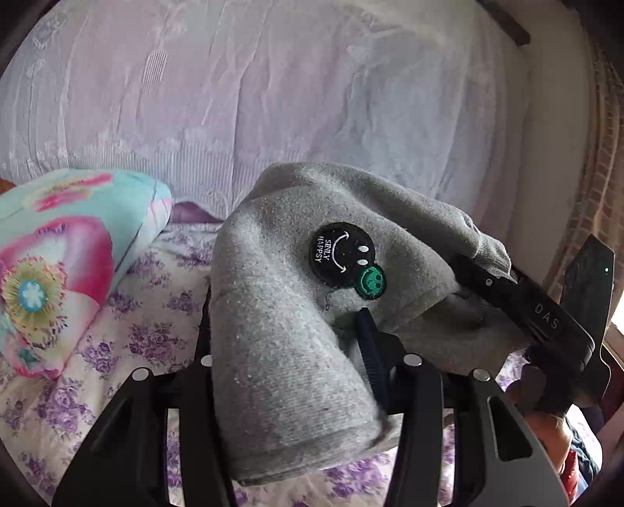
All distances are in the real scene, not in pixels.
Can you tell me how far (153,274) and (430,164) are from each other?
61.5cm

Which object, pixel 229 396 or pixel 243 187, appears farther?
pixel 243 187

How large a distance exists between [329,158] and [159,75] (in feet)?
1.33

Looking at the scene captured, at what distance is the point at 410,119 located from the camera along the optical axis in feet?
1.42

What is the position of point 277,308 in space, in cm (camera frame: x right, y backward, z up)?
(-1.2, -8.4, -1.9)

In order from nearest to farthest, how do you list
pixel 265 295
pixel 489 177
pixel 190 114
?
pixel 265 295 < pixel 190 114 < pixel 489 177

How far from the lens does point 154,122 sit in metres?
0.35

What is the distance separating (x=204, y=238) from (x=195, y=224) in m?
0.06

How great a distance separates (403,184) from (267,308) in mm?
496

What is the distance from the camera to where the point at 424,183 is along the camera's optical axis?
0.50 m

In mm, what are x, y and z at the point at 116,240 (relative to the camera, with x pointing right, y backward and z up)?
(-292, -274, 22)

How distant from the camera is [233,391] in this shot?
6.4 cm

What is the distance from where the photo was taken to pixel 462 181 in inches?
20.90

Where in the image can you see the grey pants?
(281, 343)

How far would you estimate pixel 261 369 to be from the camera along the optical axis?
67 mm

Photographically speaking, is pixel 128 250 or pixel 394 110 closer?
pixel 128 250

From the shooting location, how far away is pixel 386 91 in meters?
0.41

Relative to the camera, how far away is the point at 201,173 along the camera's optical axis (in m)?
0.44
